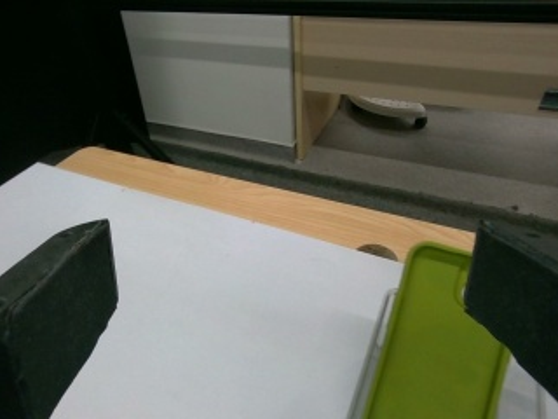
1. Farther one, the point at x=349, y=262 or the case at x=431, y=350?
point at x=349, y=262
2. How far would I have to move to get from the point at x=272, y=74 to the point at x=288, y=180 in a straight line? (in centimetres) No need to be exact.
43
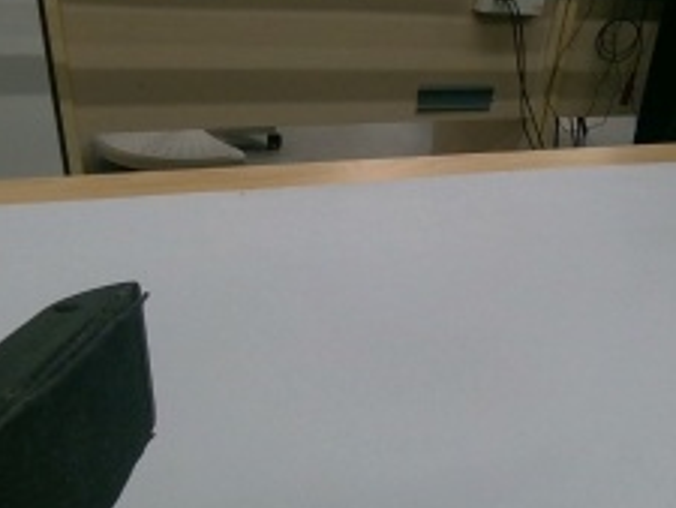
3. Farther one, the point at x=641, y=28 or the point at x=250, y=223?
point at x=641, y=28
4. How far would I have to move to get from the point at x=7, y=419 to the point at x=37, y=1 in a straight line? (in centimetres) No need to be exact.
138
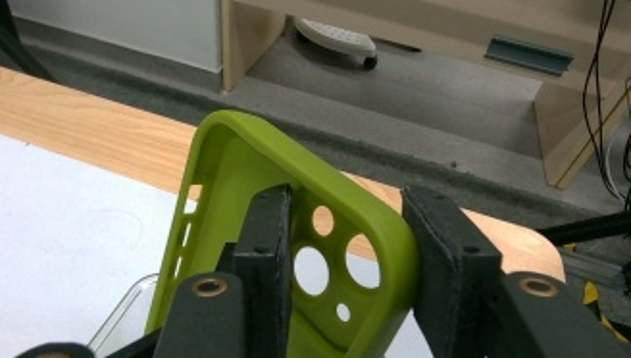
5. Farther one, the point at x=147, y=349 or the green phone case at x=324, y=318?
green phone case at x=324, y=318
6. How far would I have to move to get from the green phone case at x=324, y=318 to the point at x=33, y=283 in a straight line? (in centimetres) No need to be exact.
19
